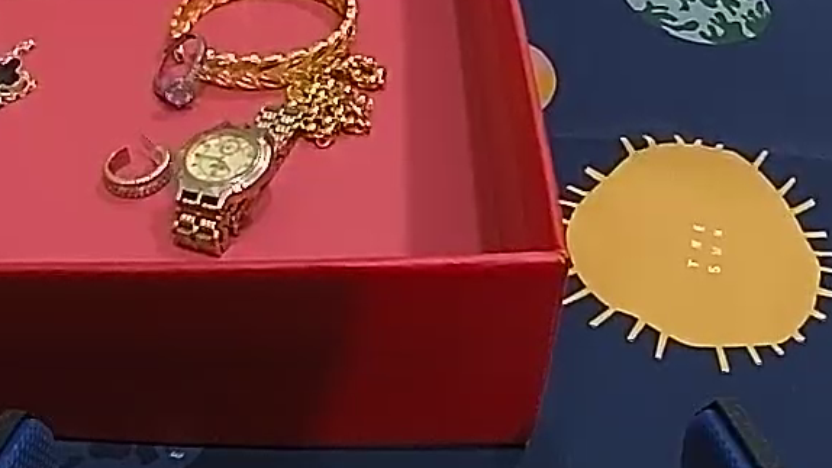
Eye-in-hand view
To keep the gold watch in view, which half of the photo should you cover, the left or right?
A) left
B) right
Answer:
B
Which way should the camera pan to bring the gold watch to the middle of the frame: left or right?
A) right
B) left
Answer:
B
